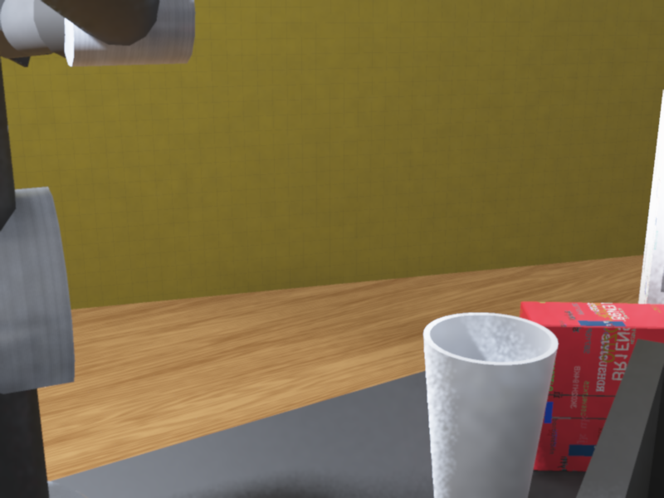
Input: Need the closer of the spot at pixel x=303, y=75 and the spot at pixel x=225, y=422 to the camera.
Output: spot at pixel x=225, y=422
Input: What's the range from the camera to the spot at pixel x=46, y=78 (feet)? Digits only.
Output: 9
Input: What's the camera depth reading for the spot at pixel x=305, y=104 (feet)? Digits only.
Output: 10
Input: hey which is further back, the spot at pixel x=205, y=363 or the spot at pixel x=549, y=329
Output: spot at pixel x=205, y=363
